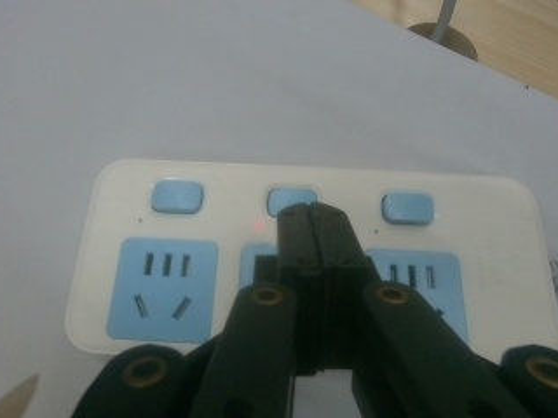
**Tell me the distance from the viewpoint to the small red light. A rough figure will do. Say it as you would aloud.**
One hundred thirty-four millimetres

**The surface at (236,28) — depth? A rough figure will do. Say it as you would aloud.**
Two hundred four millimetres

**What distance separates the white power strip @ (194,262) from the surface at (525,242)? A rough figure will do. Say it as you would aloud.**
One hundred eighteen millimetres

